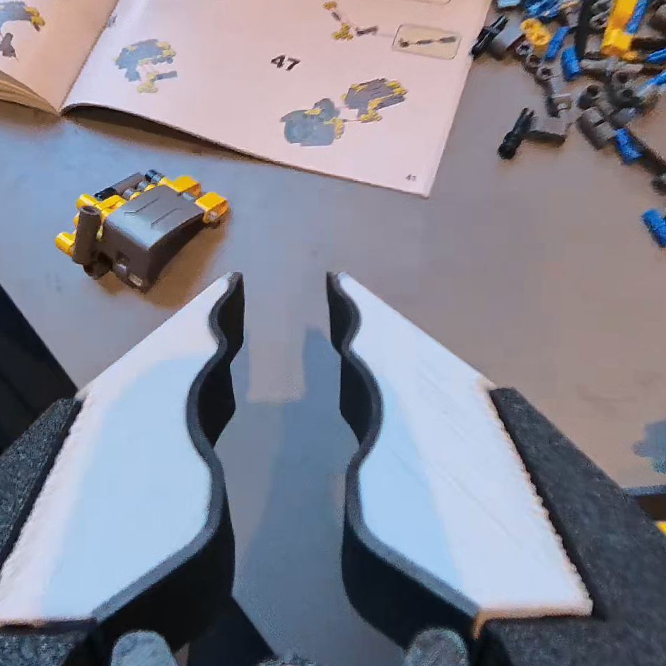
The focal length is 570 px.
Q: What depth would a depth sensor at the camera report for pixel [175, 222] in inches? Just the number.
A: 8.7
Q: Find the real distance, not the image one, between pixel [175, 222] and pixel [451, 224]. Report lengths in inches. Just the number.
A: 4.4
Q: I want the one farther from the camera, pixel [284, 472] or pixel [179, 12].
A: pixel [179, 12]
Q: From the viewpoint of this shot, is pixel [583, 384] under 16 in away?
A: yes
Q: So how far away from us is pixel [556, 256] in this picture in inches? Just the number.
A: 9.1
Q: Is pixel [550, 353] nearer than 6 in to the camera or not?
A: no
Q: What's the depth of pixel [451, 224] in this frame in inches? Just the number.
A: 9.4
